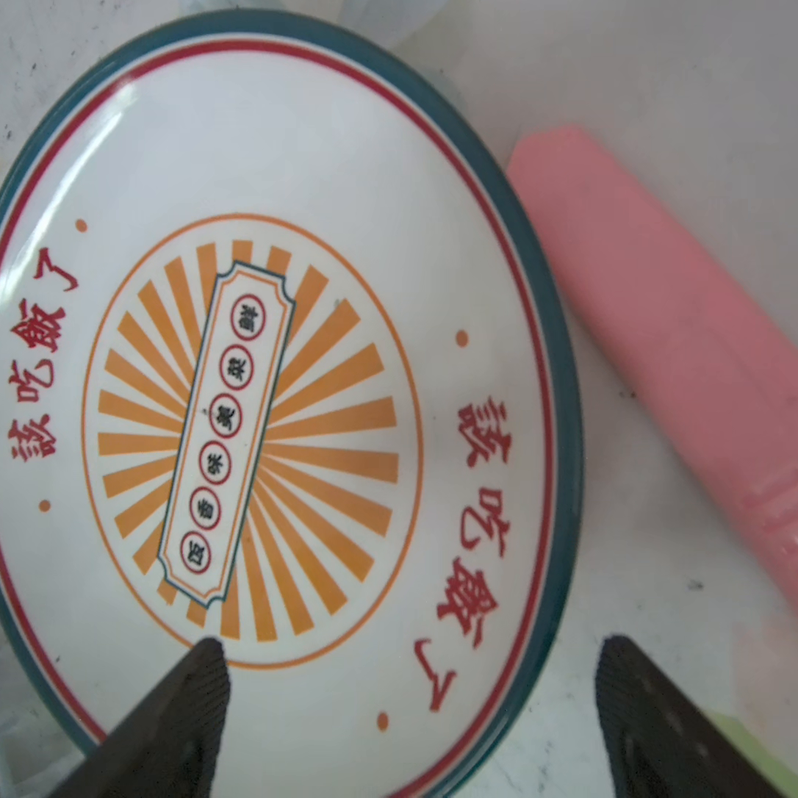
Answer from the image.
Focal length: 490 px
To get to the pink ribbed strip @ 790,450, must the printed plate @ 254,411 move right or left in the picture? right
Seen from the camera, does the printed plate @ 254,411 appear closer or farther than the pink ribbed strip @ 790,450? farther
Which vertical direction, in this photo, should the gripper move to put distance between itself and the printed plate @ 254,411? down
